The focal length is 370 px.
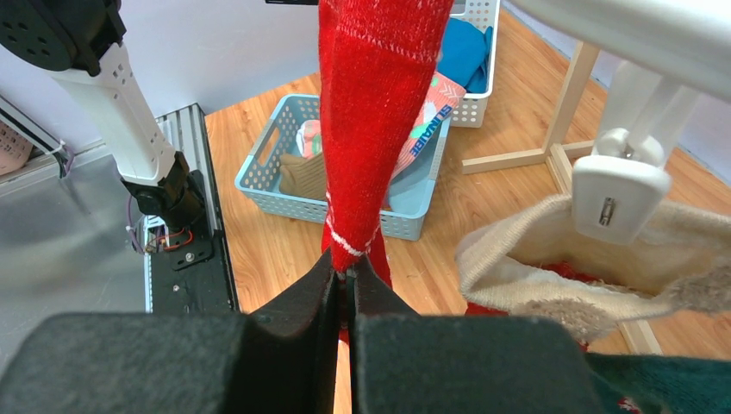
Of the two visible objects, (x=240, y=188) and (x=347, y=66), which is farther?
(x=240, y=188)

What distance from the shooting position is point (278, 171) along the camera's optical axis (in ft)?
2.13

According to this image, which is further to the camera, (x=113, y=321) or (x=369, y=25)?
(x=369, y=25)

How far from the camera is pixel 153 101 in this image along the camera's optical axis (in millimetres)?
787

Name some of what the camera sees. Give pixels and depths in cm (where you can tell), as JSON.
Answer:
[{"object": "red sock", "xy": [371, 103], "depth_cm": 8.7}, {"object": "cream sock", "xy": [561, 276]}]

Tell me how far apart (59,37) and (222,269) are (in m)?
0.36

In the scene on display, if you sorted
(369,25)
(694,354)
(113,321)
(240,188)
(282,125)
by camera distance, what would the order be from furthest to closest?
(282,125) → (240,188) → (694,354) → (369,25) → (113,321)

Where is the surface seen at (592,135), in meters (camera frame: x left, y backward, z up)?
(-0.375, -0.597, 0.112)

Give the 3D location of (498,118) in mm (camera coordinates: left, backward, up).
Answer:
(-241, -653, 152)

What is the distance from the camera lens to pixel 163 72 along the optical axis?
0.75 meters

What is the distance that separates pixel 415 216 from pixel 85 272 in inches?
22.26

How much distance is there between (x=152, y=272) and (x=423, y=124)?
0.49 metres

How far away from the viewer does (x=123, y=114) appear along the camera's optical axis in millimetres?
416

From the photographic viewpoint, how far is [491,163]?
0.58 m

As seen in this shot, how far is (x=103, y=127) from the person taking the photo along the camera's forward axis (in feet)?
1.42

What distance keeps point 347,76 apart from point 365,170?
0.03 m

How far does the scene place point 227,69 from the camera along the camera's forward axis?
0.79 m

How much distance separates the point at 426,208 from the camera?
1.578ft
